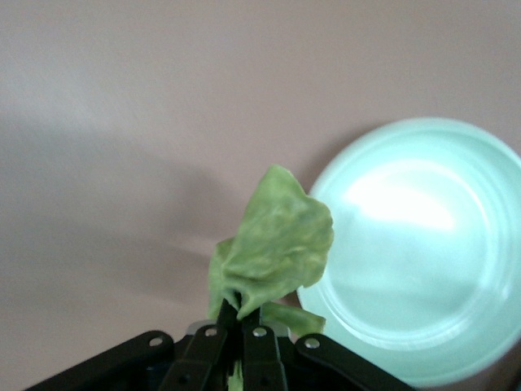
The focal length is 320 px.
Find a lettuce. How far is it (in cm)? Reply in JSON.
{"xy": [273, 244], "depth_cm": 14.6}
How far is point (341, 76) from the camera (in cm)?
24.1
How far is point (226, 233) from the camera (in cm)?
24.4
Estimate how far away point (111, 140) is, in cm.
23.2
